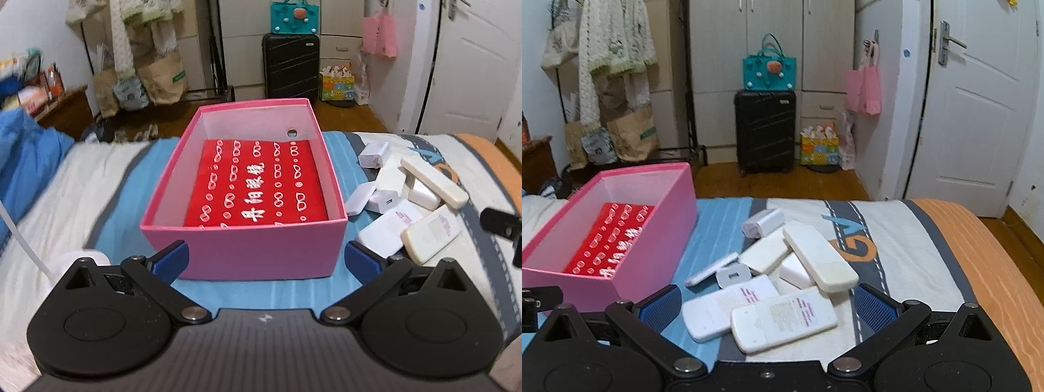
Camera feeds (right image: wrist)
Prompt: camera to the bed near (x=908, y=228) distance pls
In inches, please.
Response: 17.8 in, roughly.

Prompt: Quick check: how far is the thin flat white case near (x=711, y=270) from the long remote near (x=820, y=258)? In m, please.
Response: Around 0.142 m.

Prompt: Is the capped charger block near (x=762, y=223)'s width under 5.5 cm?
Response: Yes

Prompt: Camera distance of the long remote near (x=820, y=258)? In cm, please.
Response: Approximately 33.3 cm.

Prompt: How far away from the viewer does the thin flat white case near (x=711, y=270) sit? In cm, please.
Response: Roughly 34.8 cm from the viewpoint.

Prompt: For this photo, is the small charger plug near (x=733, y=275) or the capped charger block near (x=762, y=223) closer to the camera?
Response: The small charger plug, it seems.

